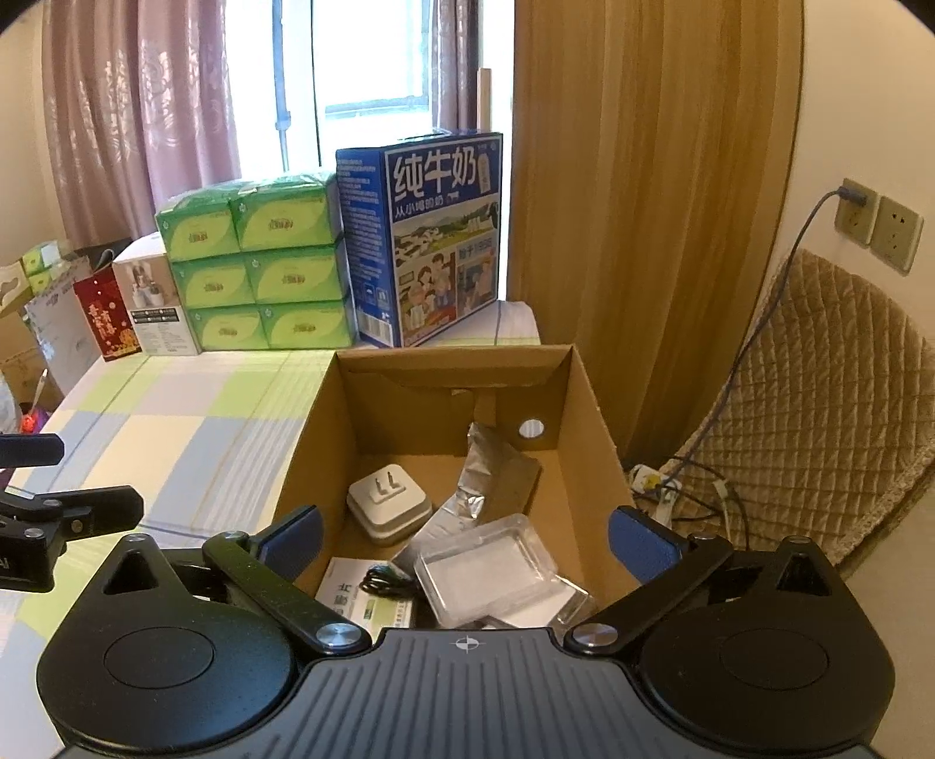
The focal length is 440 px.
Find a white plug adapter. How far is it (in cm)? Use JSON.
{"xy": [389, 505], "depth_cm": 36.3}
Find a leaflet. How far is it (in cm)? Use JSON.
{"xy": [345, 596], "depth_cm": 28.0}
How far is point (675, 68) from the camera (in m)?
0.444
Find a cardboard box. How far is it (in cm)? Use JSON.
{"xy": [585, 409], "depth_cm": 33.5}
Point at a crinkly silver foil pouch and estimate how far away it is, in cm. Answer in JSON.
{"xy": [480, 473], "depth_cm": 35.0}
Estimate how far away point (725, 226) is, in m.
0.609
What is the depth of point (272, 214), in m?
0.460
